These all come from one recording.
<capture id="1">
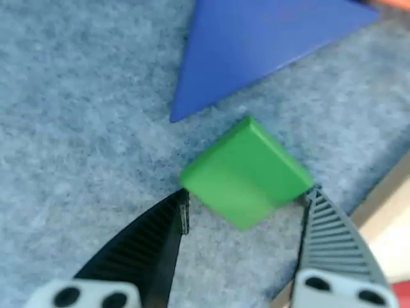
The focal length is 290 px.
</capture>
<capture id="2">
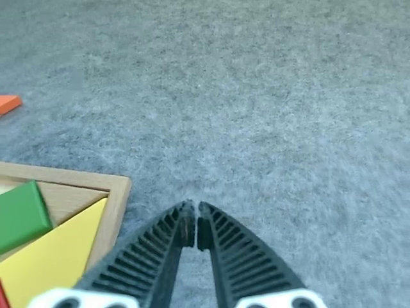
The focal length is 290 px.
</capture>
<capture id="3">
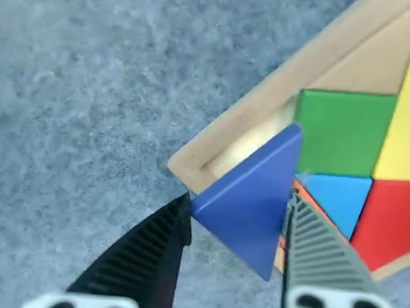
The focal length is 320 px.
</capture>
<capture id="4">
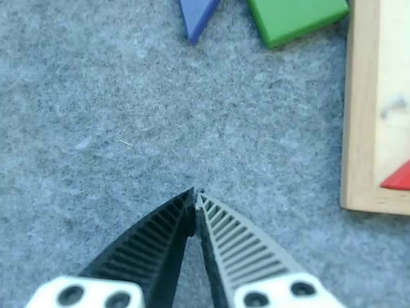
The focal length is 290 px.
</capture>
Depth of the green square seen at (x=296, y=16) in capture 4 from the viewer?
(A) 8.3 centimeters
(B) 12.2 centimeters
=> (B) 12.2 centimeters
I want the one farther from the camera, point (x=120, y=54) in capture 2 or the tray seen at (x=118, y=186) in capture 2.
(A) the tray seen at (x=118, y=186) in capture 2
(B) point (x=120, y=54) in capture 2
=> (B) point (x=120, y=54) in capture 2
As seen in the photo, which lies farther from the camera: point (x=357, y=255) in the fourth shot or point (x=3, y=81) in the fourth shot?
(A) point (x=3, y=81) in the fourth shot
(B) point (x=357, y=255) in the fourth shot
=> (A) point (x=3, y=81) in the fourth shot
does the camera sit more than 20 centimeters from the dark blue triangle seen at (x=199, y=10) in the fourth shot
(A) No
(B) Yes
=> (A) No
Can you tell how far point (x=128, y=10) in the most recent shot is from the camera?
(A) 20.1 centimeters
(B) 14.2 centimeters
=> (B) 14.2 centimeters
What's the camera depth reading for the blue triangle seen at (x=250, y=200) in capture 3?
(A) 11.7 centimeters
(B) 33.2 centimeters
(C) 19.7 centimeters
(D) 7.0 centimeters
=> (A) 11.7 centimeters
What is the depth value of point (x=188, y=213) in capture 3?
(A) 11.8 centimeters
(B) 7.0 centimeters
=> (A) 11.8 centimeters
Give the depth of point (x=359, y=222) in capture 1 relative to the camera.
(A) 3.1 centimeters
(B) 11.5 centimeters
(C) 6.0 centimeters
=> (B) 11.5 centimeters
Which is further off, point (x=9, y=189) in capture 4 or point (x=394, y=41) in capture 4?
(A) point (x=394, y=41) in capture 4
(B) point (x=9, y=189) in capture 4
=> (B) point (x=9, y=189) in capture 4
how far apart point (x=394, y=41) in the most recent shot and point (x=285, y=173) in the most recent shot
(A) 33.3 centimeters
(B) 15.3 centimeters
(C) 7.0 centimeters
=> (C) 7.0 centimeters
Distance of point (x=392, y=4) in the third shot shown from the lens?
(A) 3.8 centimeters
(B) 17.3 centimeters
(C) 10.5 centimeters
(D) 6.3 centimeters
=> (C) 10.5 centimeters
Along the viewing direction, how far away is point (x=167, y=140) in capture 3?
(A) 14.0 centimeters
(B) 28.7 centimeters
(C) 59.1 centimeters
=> (A) 14.0 centimeters
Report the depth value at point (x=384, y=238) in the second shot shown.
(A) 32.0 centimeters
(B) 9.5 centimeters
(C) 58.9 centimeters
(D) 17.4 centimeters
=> (D) 17.4 centimeters
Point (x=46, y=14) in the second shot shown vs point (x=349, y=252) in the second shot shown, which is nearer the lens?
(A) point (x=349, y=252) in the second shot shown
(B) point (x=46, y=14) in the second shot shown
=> (A) point (x=349, y=252) in the second shot shown
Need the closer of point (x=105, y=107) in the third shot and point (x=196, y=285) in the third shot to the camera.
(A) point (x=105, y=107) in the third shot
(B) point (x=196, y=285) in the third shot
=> (A) point (x=105, y=107) in the third shot
